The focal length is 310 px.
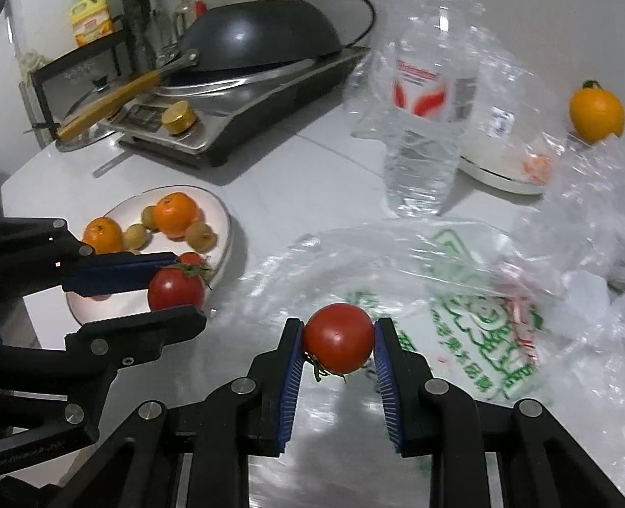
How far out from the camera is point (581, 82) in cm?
31.4

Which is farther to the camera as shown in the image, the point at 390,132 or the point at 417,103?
the point at 390,132

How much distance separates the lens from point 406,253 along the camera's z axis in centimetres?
23.3

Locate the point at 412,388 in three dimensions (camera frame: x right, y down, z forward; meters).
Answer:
(0.027, 0.038, 0.079)

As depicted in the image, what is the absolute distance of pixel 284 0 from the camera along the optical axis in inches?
15.29

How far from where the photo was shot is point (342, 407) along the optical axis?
0.613 ft

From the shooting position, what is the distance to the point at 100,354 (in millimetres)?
87

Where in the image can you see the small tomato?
(190,259)

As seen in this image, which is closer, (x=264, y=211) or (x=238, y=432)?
(x=238, y=432)

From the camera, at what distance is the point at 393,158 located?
0.268m

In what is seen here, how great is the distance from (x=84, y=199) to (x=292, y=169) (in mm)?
315

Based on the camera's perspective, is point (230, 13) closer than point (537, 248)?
No

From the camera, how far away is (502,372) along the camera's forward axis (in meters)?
0.185

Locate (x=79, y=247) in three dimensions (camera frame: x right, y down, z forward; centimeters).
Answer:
(-10.9, -0.2, 11.7)

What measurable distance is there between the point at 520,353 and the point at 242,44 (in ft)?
1.631

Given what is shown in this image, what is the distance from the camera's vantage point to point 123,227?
0.965 feet

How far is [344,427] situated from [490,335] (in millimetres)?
128

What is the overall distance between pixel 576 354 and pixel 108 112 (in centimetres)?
59.2
